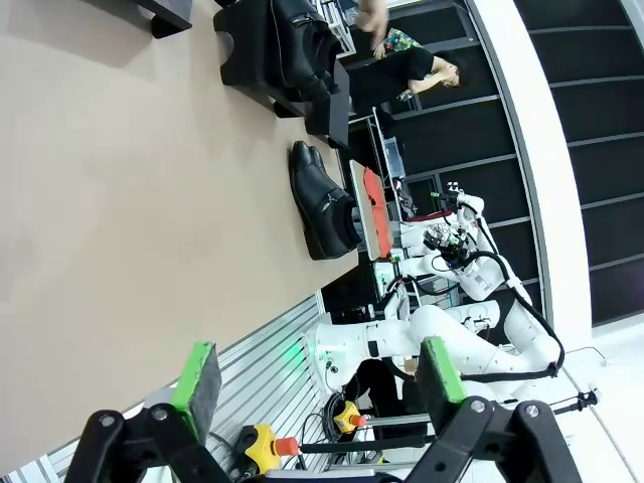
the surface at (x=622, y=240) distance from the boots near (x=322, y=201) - 493.9cm
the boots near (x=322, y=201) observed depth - 76.2cm
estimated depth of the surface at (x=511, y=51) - 395.2cm
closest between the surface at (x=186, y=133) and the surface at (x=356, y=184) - the surface at (x=186, y=133)
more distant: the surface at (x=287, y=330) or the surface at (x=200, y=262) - the surface at (x=287, y=330)
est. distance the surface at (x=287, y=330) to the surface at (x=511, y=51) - 492.9cm
